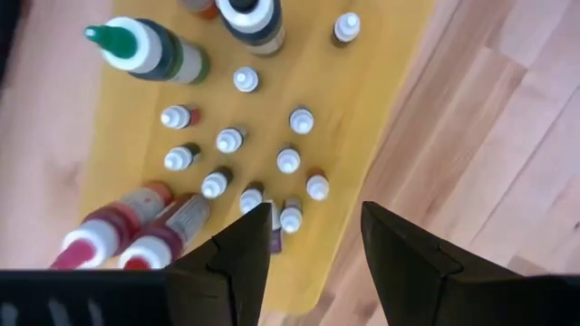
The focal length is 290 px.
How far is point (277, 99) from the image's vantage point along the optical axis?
249 millimetres

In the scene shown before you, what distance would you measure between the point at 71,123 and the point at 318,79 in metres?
0.222

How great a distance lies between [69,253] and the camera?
16.8 centimetres

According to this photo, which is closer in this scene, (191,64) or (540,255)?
(191,64)

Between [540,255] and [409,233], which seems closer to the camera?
[409,233]

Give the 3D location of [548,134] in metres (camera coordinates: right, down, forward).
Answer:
(0.221, -0.027, 0.250)

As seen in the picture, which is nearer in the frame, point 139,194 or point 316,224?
point 139,194

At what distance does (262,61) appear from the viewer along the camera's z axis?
0.794 ft

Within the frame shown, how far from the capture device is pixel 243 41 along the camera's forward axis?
0.578 ft

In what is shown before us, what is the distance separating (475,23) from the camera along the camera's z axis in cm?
23.1

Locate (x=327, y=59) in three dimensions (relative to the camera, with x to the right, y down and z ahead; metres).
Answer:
(0.029, -0.088, 0.241)

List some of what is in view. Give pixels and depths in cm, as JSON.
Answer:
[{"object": "food coloring", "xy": [289, 160], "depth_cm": 21.8}, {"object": "flat yellow mat", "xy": [372, 100], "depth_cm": 24.7}]

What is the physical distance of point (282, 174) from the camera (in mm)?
264

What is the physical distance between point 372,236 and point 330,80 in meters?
0.178

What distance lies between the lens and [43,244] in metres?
0.288

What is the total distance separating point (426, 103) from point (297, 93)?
0.358ft

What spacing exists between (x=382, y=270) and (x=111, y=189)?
27.0 centimetres

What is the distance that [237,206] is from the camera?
27.2 centimetres
